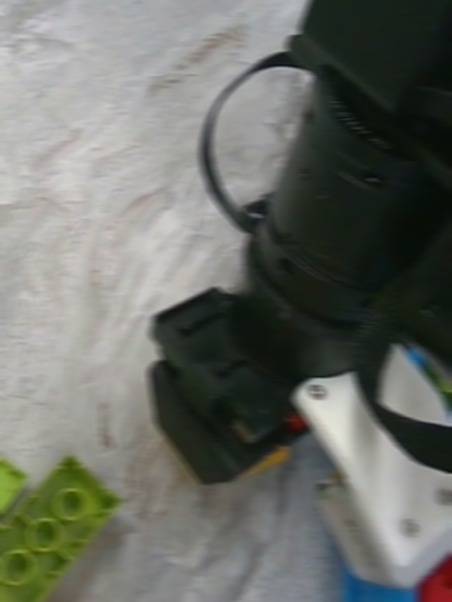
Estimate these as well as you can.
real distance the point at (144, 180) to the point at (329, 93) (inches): 9
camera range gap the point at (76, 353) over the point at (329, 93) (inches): 6
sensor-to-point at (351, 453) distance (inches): 9
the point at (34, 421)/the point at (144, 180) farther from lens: point at (144, 180)
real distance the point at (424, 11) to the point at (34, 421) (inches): 9
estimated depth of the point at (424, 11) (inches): 5
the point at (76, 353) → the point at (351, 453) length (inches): 6
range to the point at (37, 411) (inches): 11
